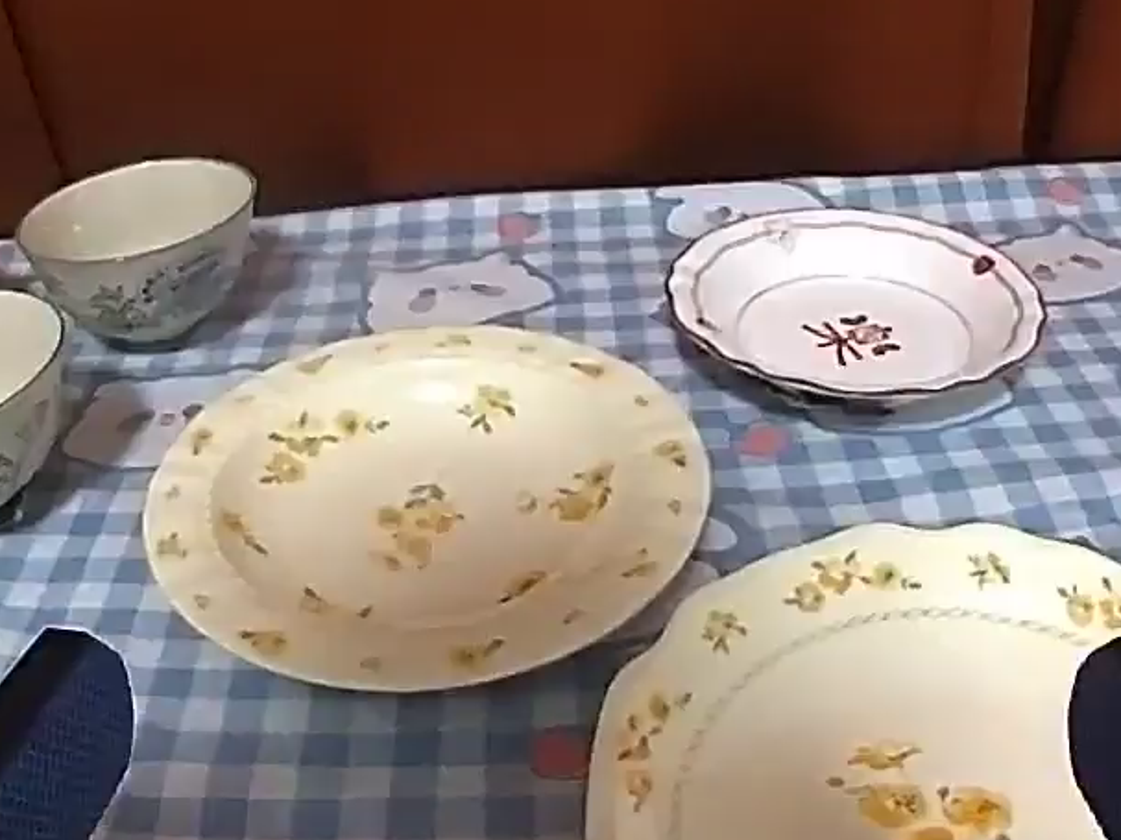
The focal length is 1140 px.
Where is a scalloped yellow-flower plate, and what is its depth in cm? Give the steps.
Pixel: (403, 508)
Endpoints: (144, 523), (709, 497)
Size in pixels = sqrt((709 - 144)^2 + (523 - 497)^2) = 566 px
Physical size ≈ 20.2 cm
Depth = focal length * physical size / size in pixels = 1140 * 20.2 / 566 = 40.7 cm
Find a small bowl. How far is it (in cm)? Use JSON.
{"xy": [126, 216], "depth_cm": 57.4}
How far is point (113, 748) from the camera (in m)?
0.101
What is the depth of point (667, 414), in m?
0.433
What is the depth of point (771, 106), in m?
0.666
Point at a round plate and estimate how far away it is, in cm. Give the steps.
Pixel: (865, 309)
Endpoints: (670, 282), (1042, 327)
Size in pixels = sqrt((1042 - 670)^2 + (327 - 282)^2) = 375 px
Physical size ≈ 17.3 cm
Depth = focal length * physical size / size in pixels = 1140 * 17.3 / 375 = 52.6 cm
